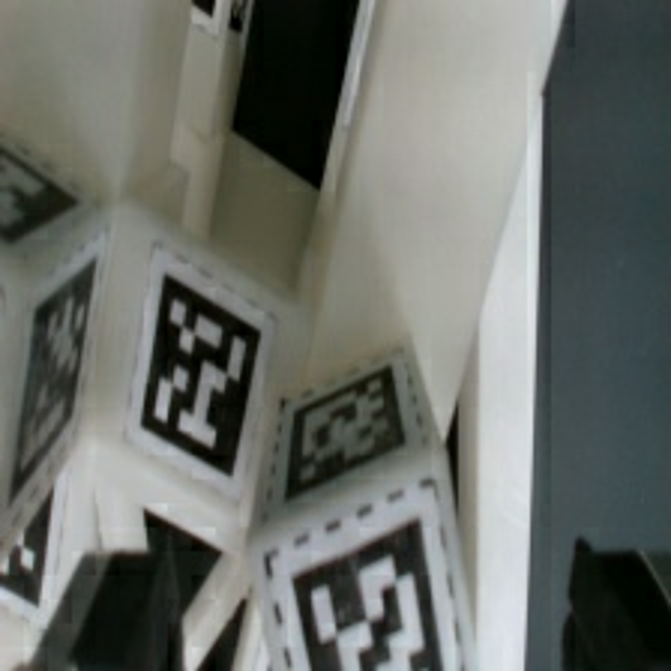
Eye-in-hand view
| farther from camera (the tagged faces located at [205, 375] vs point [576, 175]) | Point [576, 175]. |
